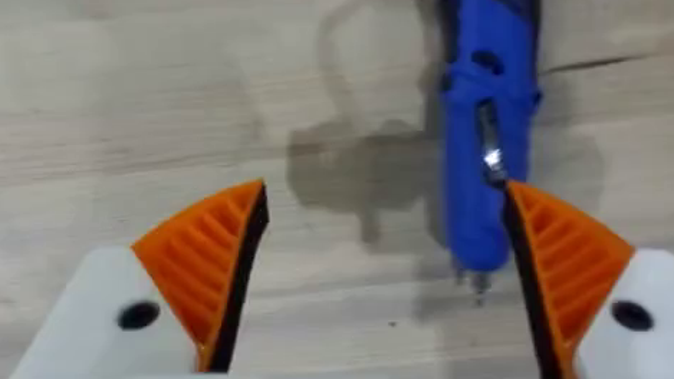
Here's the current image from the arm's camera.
**Question:** The spot at column 358, row 88 or the screwdriver @ column 489, row 95: which one is farther away from the camera?
**Answer:** spot at column 358, row 88

**Question:** Need depth of the spot at column 473, row 194 from the camera. [cm] Digits only.
**Answer:** 27.8

**Question:** In the actual world, the spot at column 371, row 290 is how far from the spot at column 486, row 75 in cm? Digits only.
**Answer:** 15.5

**Question:** Is the camera closer to the spot at column 486, row 75 than to the spot at column 624, row 174?
**Answer:** Yes.

